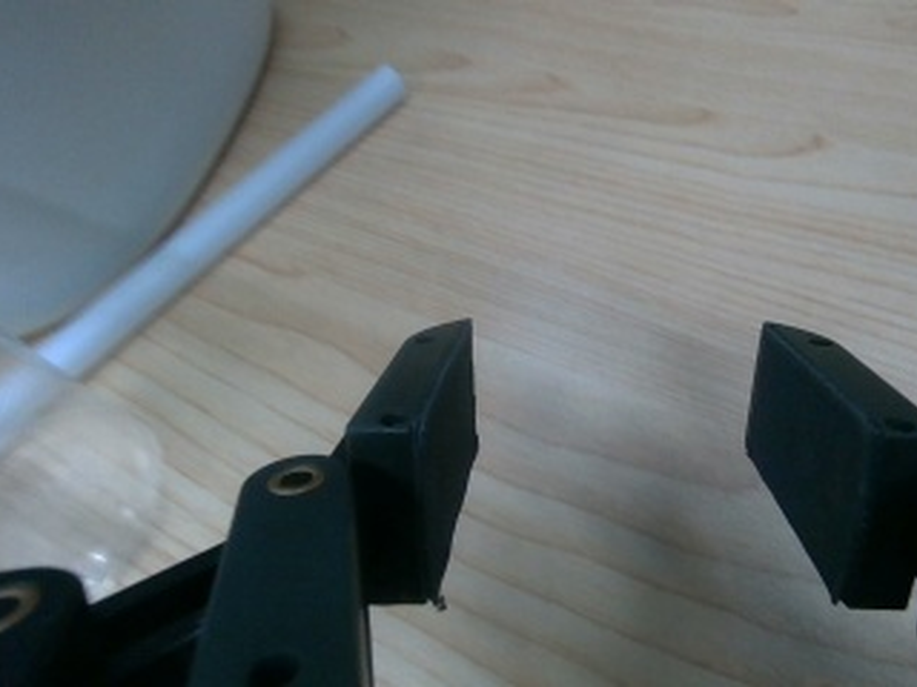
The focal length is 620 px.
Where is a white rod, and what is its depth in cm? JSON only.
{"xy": [104, 324], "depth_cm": 16.6}
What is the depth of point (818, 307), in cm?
15.2
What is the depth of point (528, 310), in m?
0.159
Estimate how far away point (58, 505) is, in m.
0.144
